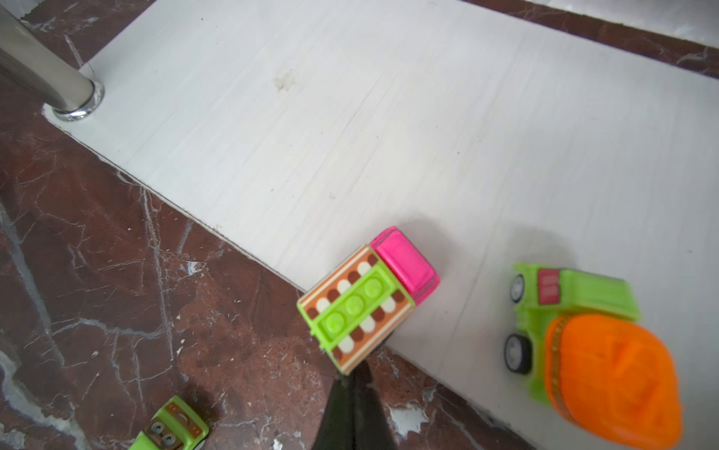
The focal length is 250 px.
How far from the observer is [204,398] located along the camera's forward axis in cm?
16.0

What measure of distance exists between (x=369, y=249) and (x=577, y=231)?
10.1cm

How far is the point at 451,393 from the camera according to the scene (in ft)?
0.502

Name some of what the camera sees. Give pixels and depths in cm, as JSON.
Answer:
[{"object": "pink truck", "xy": [370, 299], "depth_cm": 7.8}, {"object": "orange car", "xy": [591, 358], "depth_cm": 6.8}]

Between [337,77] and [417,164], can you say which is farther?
[337,77]

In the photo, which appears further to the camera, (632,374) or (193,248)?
(193,248)

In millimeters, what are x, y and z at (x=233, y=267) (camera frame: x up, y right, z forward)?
(-28, -85, 186)

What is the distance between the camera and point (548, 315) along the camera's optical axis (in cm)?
8.6

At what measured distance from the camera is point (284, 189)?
5.11 inches

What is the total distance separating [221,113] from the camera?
148mm

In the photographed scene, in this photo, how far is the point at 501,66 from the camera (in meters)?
0.147

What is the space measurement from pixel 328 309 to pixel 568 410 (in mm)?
71

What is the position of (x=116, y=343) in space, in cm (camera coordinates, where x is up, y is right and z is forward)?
(-7.5, -16.0, 17.3)

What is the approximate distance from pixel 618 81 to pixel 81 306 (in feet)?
1.206

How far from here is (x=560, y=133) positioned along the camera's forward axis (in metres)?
0.131

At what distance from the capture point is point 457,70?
0.487 ft

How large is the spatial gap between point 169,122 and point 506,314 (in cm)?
19.8

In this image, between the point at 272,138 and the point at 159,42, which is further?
the point at 159,42
